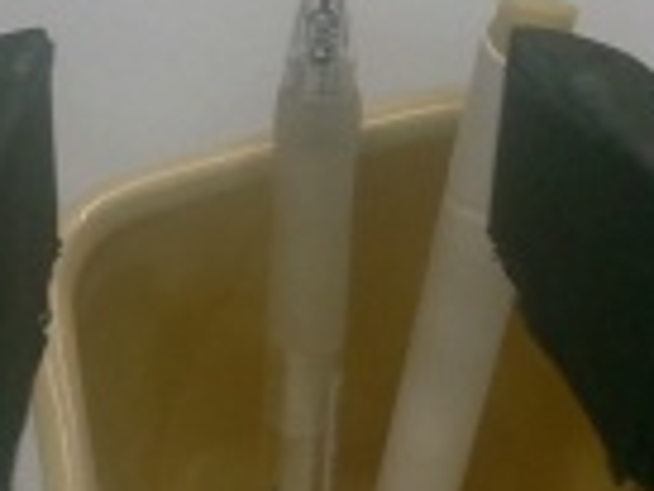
How far off is the white pen at (436, 426) from whoever took this picture? Measure in cm. Leave out the unit.
Answer: 15.8
Depth to pixel (54, 2), please. Measure in cm. Leave out the unit.
Answer: 30.8
Farther one, pixel (584, 116) or pixel (250, 226)?
Answer: pixel (250, 226)
Which is farther from the spot the photo was taken from, pixel (446, 21) or pixel (599, 202)?
Answer: pixel (446, 21)
Hey, which is nearer the camera, pixel (393, 92) or pixel (217, 154)?
Answer: pixel (217, 154)
